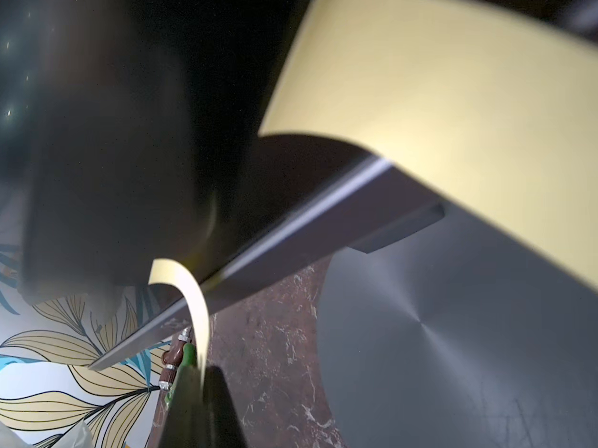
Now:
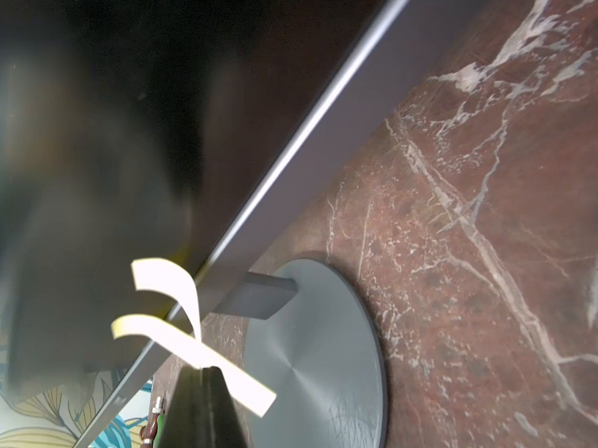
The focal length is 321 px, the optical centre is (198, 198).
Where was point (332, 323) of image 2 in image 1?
[541, 266]
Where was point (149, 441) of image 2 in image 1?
[172, 367]
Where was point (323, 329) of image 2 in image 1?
[512, 274]
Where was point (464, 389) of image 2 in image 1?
out of view
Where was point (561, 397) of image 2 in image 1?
out of view
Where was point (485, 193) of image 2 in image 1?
out of view
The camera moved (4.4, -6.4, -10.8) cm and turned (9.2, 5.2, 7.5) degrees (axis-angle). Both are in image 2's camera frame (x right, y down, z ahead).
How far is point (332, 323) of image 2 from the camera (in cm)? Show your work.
Same point in image 1: (541, 266)
Lens distortion: small, but non-square pixels can throw off triangulation
Estimated depth ≈ 27.5 cm
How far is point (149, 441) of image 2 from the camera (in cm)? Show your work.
Same point in image 1: (172, 367)
Lens distortion: small, but non-square pixels can throw off triangulation
Estimated depth ≈ 63.5 cm
